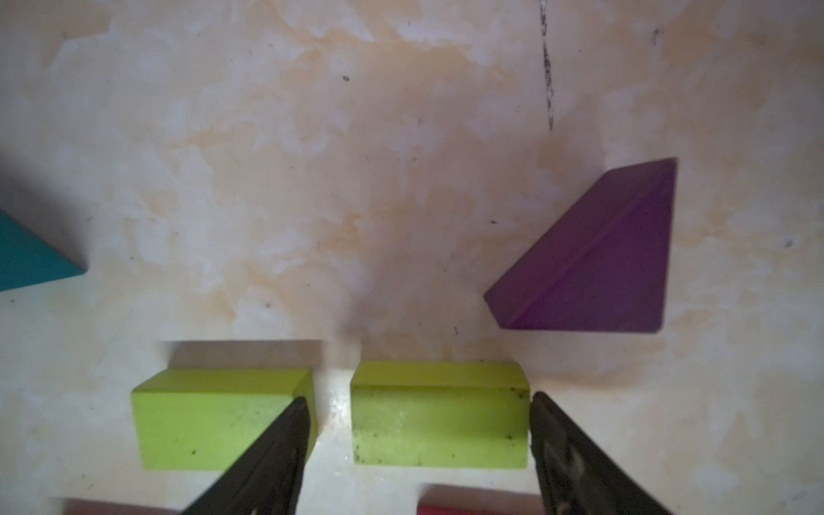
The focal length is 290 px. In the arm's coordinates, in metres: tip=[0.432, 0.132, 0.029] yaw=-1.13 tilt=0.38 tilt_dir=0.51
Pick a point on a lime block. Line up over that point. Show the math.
Lime block: pixel (440, 423)
Where the gripper would land: (415, 415)
Offset right in the picture ≈ 0.008 m
Offset up in the picture ≈ -0.003 m
Picture right, in the arm's axes = (cos(yaw), sin(yaw)) = (cos(-1.13), sin(-1.13)) = (0.427, -0.904)
Picture up, in the arm's axes = (-sin(yaw), cos(yaw)) = (0.904, 0.427)
Move = offset right × picture right + offset up × picture up = 0.008 × (0.427, -0.904) + (-0.003) × (0.904, 0.427) = (0.001, -0.009) m
New position = tip + move = (0.432, 0.132) + (0.001, -0.009) = (0.433, 0.123) m
Distance to move = √(0.001² + (-0.009)²) = 0.009 m
Lined up already (within 0.02 m)? 0.009 < 0.02, so yes
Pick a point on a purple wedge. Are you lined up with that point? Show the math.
Purple wedge: pixel (597, 267)
Where the gripper would land: (415, 415)
Offset right in the picture ≈ 0.047 m
Offset up in the picture ≈ 0.050 m
Picture right, in the arm's axes = (cos(yaw), sin(yaw)) = (cos(-1.13), sin(-1.13)) = (0.427, -0.904)
Picture up, in the arm's axes = (-sin(yaw), cos(yaw)) = (0.904, 0.427)
Move = offset right × picture right + offset up × picture up = 0.047 × (0.427, -0.904) + 0.050 × (0.904, 0.427) = (0.065, -0.021) m
New position = tip + move = (0.432, 0.132) + (0.065, -0.021) = (0.497, 0.111) m
Distance to move = √(0.065² + (-0.021)²) = 0.068 m
Lined up (within 0.02 m)? 0.068 ≥ 0.02, so no
